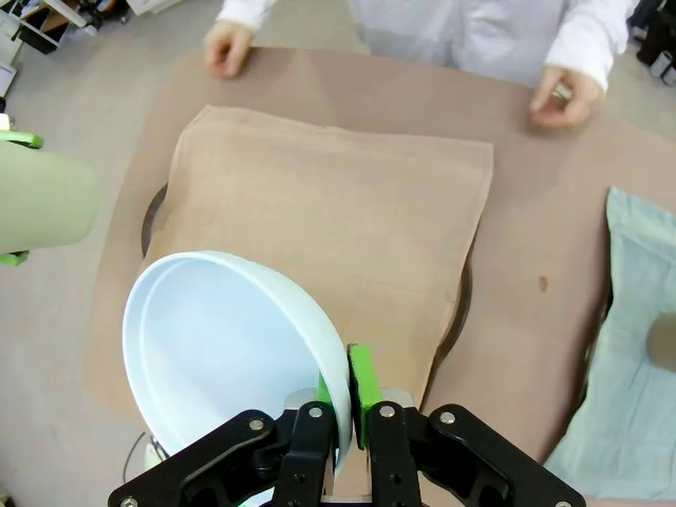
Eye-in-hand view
[request] Say whether the light blue bowl at (224, 350) sits closer to the lens than the spot at pixel (330, 240) does.
1: No 2: Yes
[reply] 2
[request] What depth would a depth sensor at the camera report for the spot at pixel (543, 186)?
1: 8.7 inches 2: 4.9 inches 3: 15.7 inches
[reply] 3
[request] Estimate, in the real 3D scene, the distance from the spot at pixel (330, 240) to the spot at pixel (218, 410).
1: 7.7 inches 2: 17.1 inches 3: 11.5 inches
[reply] 3
[request] The spot at pixel (40, 74) — depth?
1: 381.6 inches 2: 835.3 inches 3: 174.3 inches 4: 79.6 inches
[reply] 4
